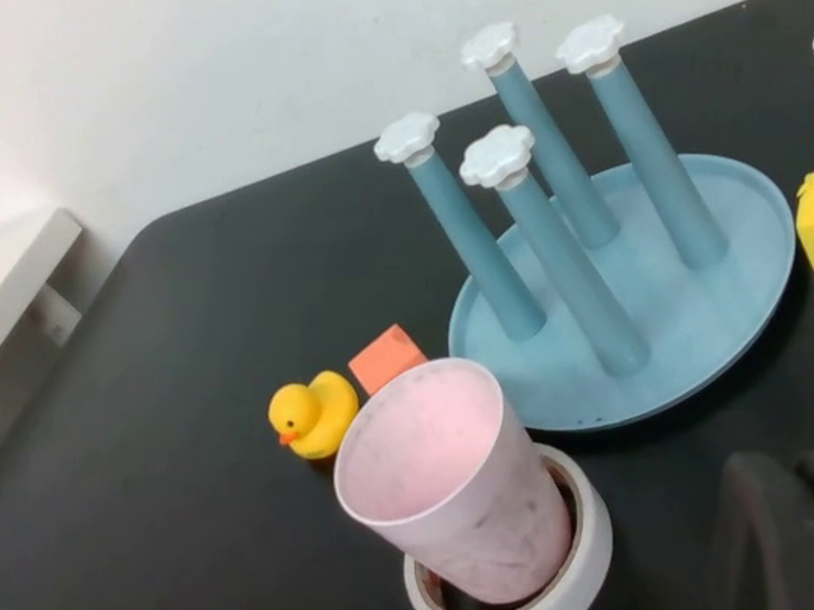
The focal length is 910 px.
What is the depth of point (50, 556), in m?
0.59
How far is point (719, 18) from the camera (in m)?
0.61
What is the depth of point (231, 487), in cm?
53.6
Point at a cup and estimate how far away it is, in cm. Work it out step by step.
Pixel: (441, 471)
Opposite edges: (365, 407), (569, 544)
Size in pixels = sqrt((569 - 365)**2 + (544 - 407)**2) = 246 px
Physical size ~ 9.9 cm
Depth = focal length * physical size / size in pixels = 910 * 9.9 / 246 = 36.6 cm
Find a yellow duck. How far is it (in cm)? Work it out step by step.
Pixel: (312, 415)
Opposite edges: (277, 431), (357, 402)
Size in pixels = sqrt((357 - 277)**2 + (431 - 402)**2) = 85 px
Physical size ~ 4.5 cm
Depth = focal length * physical size / size in pixels = 910 * 4.5 / 85 = 48.2 cm
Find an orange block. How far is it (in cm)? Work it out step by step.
Pixel: (389, 354)
Opposite edges: (358, 380), (412, 341)
Size in pixels = sqrt((412 - 358)**2 + (380 - 341)**2) = 67 px
Physical size ~ 3.4 cm
Depth = focal length * physical size / size in pixels = 910 * 3.4 / 67 = 46.2 cm
